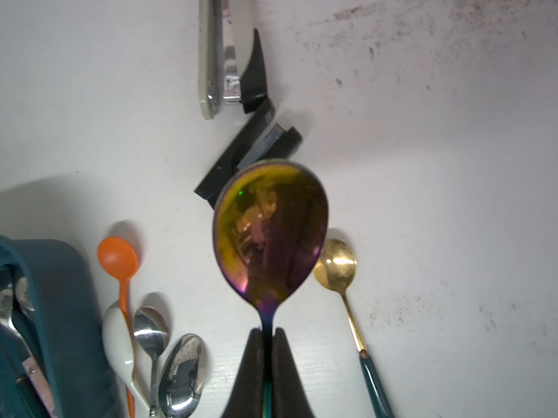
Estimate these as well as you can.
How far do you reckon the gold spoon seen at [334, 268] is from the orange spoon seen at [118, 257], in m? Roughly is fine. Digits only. 0.21
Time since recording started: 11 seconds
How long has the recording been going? 11 seconds
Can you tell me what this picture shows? A gripper holds a shiny, multicoloured spoon above a white surface where several other spoons, a blue container and some black and silver objects are lying.
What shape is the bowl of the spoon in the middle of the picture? It is a rounded oval that narrows toward the handle.
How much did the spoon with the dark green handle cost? Can't tell from the photo.
